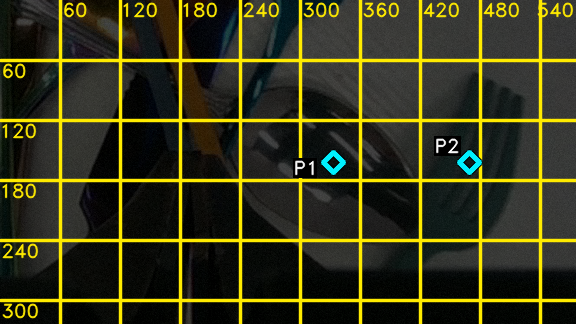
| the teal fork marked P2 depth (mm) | 187 |
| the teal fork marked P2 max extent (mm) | 50 |
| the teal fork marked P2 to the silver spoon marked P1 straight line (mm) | 43 |
